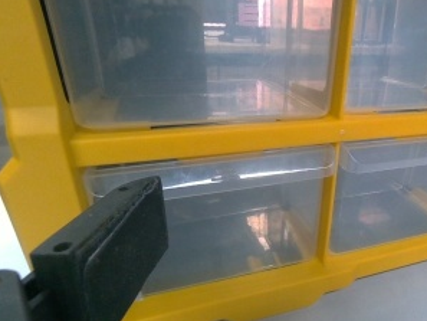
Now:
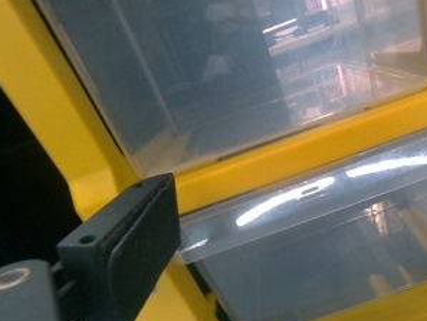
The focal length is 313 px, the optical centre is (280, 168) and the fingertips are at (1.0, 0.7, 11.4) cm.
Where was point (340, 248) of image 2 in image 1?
[227, 232]
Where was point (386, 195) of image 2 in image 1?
[277, 188]
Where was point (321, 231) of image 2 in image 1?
[215, 216]
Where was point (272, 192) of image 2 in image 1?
[192, 164]
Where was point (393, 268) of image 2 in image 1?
[268, 253]
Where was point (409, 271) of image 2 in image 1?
[279, 256]
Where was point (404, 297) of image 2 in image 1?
[270, 273]
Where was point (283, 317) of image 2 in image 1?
[169, 279]
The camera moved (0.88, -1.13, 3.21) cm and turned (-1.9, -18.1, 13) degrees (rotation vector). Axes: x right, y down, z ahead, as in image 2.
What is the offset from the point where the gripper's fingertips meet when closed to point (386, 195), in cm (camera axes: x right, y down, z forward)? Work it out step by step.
Match in image 1: (277, 188)
Lens distortion: small
With the camera's turn undone = (277, 188) rotated by (1.9, 18.1, -13) degrees = (382, 167)
Shift in y = 167 − 195 = -28 px
Pixels from centre = 167 − 168 = -1 px
Depth = (focal length × move down − pixels from centre × move ahead) / shift = (313 × (-1.13) − (-1) × 3.21) / (-28) = (-353.69 − (-3.21)) / (-28) = -350.48 / (-28) = 12.5 cm
Right of the camera = (x − centre x) × depth / focal length = (386 − 280) × 12.5 / 313 = 4.2 cm
Down from the camera = (y − centre y) × depth / focal length = (195 − 168) × 12.5 / 313 = 1.1 cm
From the fingertips = (right, down, depth) − fingertips = (4.2, 1.1, 12.5) − (1.0, 0.7, 11.4) = (3.2, 0.4, 1.1) cm
Between the fingers? maybe
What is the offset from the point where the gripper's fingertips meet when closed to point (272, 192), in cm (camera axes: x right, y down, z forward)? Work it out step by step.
Match in image 1: (192, 164)
Lens distortion: small
With the camera's turn undone = (192, 164) rotated by (1.9, 18.1, -13) degrees = (292, 162)
Shift in y = 162 − 192 = -30 px
Pixels from centre = 162 − 168 = -6 px
Depth = (focal length × move down − pixels from centre × move ahead) / shift = (313 × (-1.13) − (-6) × 3.21) / (-30) = (-353.69 − (-19.26)) / (-30) = -334.43 / (-30) = 11.1 cm
Right of the camera = (x − centre x) × depth / focal length = (272 − 280) × 11.1 / 313 = -0.3 cm
Down from the camera = (y − centre y) × depth / focal length = (192 − 168) × 11.1 / 313 = 0.9 cm
From the fingertips = (right, down, depth) − fingertips = (-0.3, 0.9, 11.1) − (1.0, 0.7, 11.4) = (-1.3, 0.2, -0.3) cm
Between the fingers? yes
